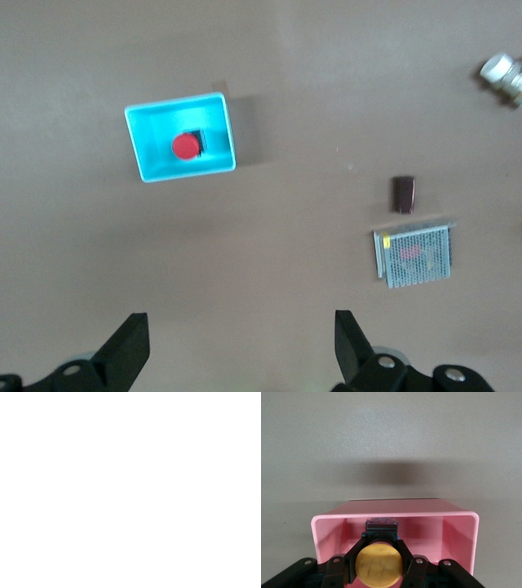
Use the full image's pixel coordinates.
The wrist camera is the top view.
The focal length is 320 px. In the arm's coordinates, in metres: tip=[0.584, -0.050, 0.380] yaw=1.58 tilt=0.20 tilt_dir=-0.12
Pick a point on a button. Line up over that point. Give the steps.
Button: pixel (185, 147)
Where the gripper would land: (262, 171)
Offset right in the image ≈ -0.107 m
Offset up in the image ≈ 0.052 m
Image right, in the arm's axes = (cos(yaw), sin(yaw)) = (cos(1.58), sin(1.58)) = (-0.009, 1.000)
Image up, in the arm's axes = (-sin(yaw), cos(yaw)) = (-1.000, -0.009)
Move = offset right * image right + offset up * image up = -0.107 * (-0.009, 1.000) + 0.052 * (-1.000, -0.009) = (-0.051, -0.107) m
Target = tip + move = (0.584, -0.050) + (-0.051, -0.107) = (0.533, -0.157) m
Length of the move = sqrt((-0.051)^2 + (-0.107)^2) = 0.119 m
Lined up already (within 0.02 m)? 0.119 >= 0.02, so no
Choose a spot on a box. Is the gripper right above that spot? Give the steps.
Box: pixel (147, 166)
Where the gripper would land: (262, 171)
Offset right in the image ≈ -0.177 m
Offset up in the image ≈ 0.021 m
Image right, in the arm's axes = (cos(yaw), sin(yaw)) = (cos(1.58), sin(1.58)) = (-0.009, 1.000)
Image up, in the arm's axes = (-sin(yaw), cos(yaw)) = (-1.000, -0.009)
Move = offset right * image right + offset up * image up = -0.177 * (-0.009, 1.000) + 0.021 * (-1.000, -0.009) = (-0.019, -0.177) m
Target = tip + move = (0.584, -0.050) + (-0.019, -0.177) = (0.565, -0.227) m
Length of the move = sqrt((-0.019)^2 + (-0.177)^2) = 0.178 m
Lined up (within 0.02 m)? 0.178 >= 0.02, so no
